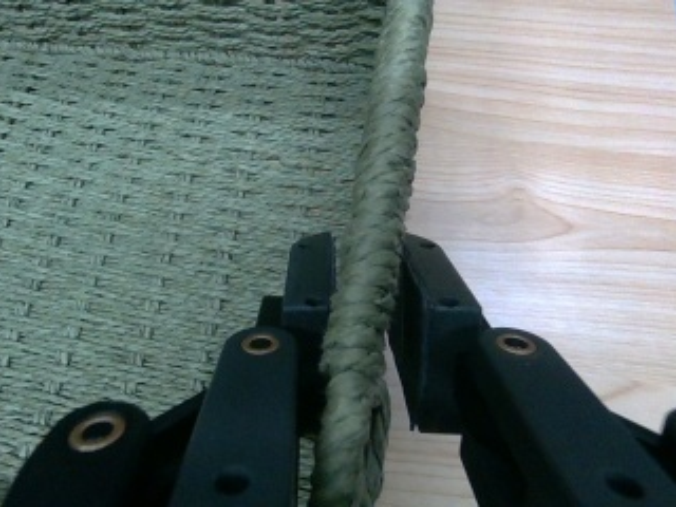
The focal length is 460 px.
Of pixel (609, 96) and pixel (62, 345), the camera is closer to pixel (62, 345).
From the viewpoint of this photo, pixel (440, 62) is 23.3 centimetres away.
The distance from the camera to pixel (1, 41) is 23.3 centimetres.
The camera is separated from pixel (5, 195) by 19.5 centimetres.
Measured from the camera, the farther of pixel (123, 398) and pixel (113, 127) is pixel (113, 127).
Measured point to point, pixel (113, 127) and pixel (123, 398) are 12.4 centimetres apart.
